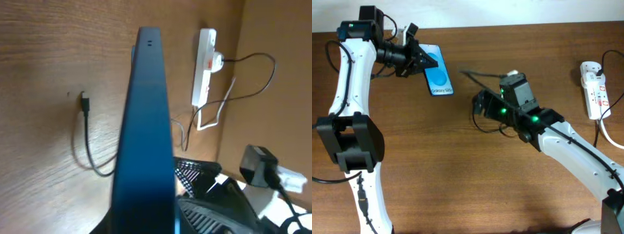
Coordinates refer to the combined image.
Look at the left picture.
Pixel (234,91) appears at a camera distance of 0.946 m.
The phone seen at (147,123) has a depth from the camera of 0.076 m.
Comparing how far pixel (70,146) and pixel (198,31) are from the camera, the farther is pixel (198,31).
